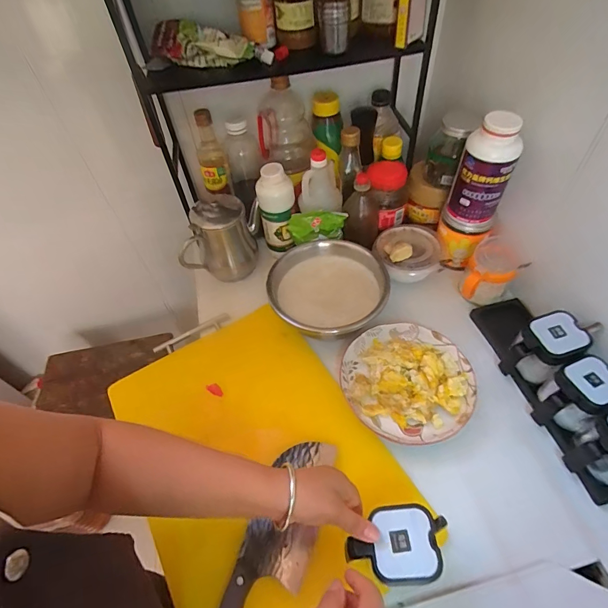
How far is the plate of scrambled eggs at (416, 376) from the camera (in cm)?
59.5
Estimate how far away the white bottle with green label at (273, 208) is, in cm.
75.7
